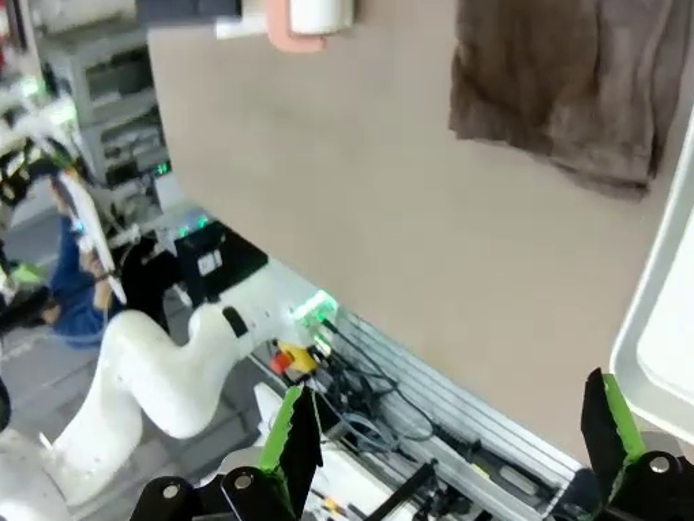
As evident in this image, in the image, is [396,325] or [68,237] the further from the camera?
[68,237]

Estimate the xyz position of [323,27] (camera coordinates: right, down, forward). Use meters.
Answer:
(-0.019, -0.183, 0.363)

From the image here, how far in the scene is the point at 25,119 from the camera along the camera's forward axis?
172.0 cm

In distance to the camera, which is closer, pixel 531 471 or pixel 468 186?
pixel 468 186

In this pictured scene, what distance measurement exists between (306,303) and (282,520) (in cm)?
78.5

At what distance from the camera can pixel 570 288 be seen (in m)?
0.362

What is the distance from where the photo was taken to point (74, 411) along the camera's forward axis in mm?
3168

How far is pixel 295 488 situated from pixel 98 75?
2.285 m

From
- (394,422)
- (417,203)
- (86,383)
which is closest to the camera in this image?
(417,203)

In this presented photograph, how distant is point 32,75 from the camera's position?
162.1 cm

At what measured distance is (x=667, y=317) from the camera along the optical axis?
30.4cm

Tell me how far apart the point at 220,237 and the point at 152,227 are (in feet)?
1.189

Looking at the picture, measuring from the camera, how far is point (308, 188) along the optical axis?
56.2 centimetres

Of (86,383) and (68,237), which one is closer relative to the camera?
(68,237)

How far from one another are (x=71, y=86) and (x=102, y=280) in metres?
0.980

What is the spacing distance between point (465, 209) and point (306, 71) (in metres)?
0.213

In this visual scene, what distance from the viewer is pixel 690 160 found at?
231 mm

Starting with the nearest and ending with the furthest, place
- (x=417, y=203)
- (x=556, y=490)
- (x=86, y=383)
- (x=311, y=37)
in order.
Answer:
(x=311, y=37)
(x=417, y=203)
(x=556, y=490)
(x=86, y=383)

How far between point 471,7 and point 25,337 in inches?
175.45

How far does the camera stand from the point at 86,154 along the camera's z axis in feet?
6.124

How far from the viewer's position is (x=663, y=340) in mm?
313

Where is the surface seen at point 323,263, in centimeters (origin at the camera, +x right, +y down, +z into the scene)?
(-2.9, 0.4, 61.0)

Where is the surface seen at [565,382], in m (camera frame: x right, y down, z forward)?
(0.194, 0.110, 0.407)
